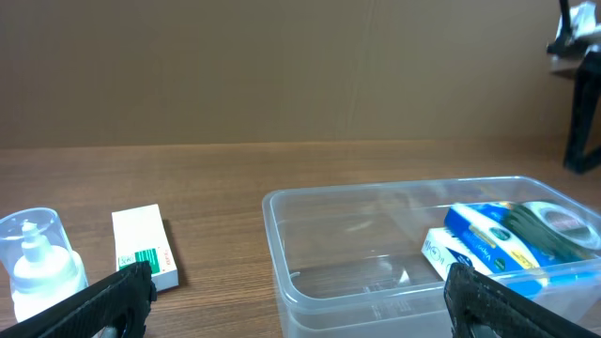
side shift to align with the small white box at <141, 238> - Left by 16.9 cm.
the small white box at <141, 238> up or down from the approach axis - Down.
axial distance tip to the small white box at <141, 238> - 18.4 cm.
